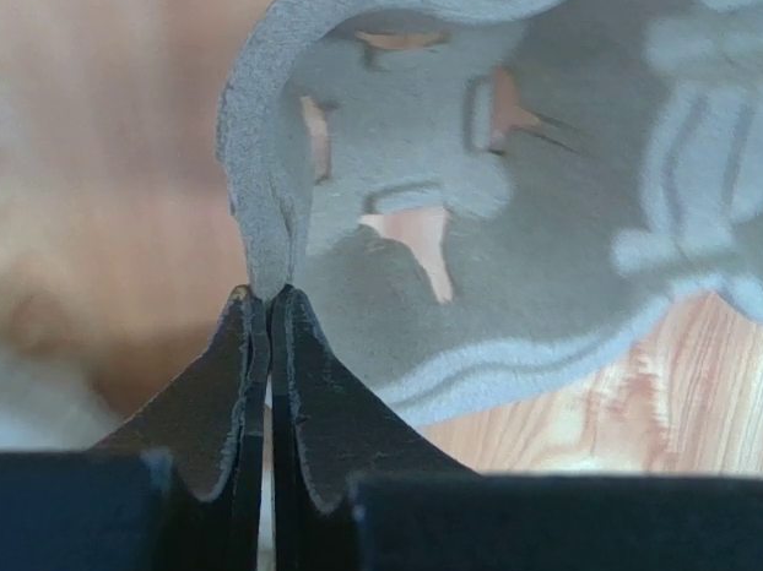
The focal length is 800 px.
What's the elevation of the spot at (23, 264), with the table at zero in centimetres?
0.0 cm
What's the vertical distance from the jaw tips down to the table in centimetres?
10.8 cm
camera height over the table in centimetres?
22.9 cm
